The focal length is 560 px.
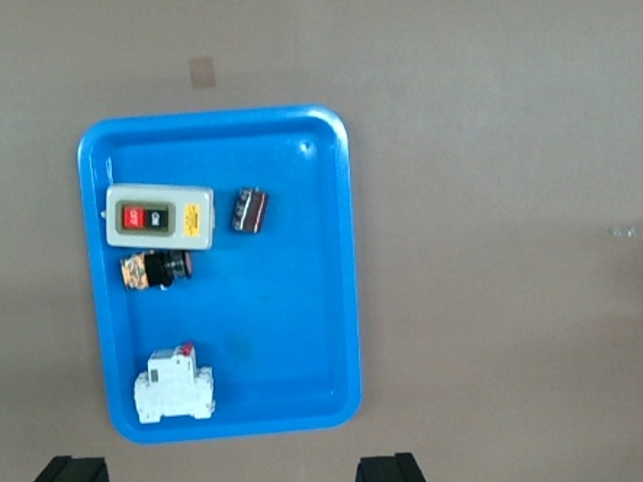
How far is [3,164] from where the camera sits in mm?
544

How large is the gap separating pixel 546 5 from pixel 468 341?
1.167ft

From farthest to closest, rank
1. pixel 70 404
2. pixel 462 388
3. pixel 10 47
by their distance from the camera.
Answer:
pixel 462 388
pixel 70 404
pixel 10 47

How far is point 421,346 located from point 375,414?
92 mm

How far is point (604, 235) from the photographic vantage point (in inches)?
25.09

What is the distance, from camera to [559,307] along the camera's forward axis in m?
0.640

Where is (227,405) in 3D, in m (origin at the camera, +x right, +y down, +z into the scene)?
(-0.102, 0.178, 0.593)

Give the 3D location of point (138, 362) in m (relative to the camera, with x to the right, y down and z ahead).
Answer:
(-0.196, 0.130, 0.581)

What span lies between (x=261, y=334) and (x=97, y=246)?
193 millimetres

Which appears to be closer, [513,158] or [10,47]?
[10,47]

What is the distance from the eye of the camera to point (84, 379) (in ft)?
1.896

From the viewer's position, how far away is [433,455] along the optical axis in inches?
25.22

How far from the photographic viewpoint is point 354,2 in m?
0.575

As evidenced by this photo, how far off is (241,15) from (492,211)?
1.074 ft

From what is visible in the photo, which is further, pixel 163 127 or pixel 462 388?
pixel 462 388

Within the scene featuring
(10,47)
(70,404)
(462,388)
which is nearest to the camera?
(10,47)

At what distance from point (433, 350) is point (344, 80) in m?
0.303

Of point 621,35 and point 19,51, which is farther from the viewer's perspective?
point 621,35

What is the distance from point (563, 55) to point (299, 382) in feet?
1.435

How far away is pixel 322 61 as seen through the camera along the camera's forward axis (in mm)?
577

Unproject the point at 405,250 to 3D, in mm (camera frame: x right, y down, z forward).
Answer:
(88, 11, 610)

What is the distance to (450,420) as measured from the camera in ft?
2.094

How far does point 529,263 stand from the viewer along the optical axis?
0.630 metres
